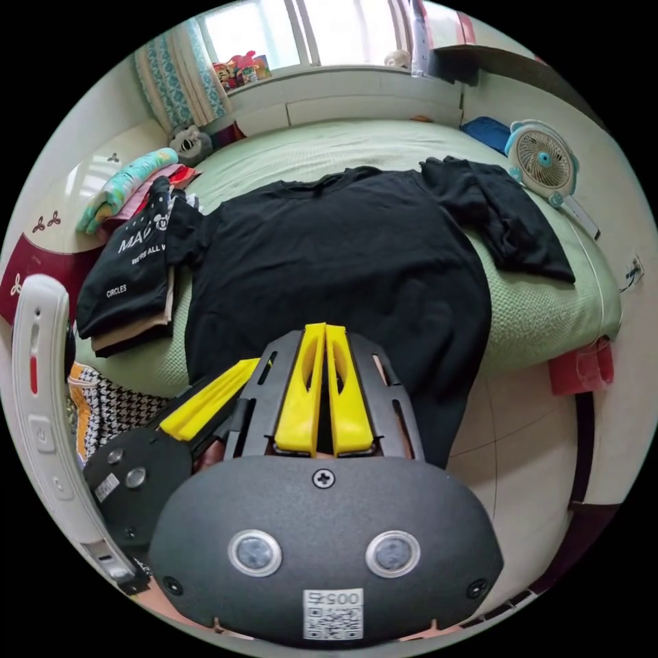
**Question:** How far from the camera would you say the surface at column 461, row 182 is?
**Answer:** 10.9 in

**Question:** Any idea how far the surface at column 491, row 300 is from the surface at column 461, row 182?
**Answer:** 10.9 in

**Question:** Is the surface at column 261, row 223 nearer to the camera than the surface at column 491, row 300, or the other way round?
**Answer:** the surface at column 491, row 300

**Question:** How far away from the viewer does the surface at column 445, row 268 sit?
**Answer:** 9.8 in

